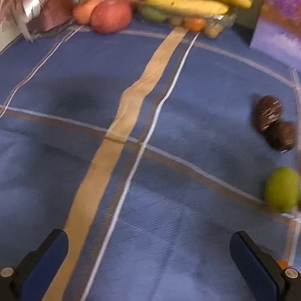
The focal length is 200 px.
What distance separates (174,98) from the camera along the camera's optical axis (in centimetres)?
23.1

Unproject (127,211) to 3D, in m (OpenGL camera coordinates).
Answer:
(-0.022, -0.057, -0.175)

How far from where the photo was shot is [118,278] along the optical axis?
147mm

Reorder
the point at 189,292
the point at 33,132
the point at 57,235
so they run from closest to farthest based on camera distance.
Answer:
the point at 57,235, the point at 189,292, the point at 33,132

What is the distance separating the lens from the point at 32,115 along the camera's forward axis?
22.7 centimetres

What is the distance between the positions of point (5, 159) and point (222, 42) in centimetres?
39.1

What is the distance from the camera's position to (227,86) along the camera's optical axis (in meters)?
0.24

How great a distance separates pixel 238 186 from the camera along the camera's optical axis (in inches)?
7.28

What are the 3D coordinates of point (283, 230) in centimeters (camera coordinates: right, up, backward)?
(14.7, -8.2, -16.2)

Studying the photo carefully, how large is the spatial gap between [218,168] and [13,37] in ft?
1.86

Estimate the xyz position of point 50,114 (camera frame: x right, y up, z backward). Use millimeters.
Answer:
(-130, 50, -227)

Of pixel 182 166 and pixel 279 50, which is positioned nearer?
pixel 182 166

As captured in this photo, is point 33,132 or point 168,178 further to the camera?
point 33,132

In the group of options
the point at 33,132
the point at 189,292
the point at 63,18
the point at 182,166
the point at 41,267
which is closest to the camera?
the point at 41,267

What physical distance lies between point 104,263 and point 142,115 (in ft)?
0.53

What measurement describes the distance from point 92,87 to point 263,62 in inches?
11.39

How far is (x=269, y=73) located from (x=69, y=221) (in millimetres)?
356

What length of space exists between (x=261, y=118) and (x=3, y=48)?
0.57 meters

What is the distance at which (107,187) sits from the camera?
0.606ft

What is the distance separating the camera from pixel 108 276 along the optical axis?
14.7 cm

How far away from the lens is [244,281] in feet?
0.47

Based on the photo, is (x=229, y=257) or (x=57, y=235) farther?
(x=229, y=257)

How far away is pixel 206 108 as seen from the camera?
226 millimetres
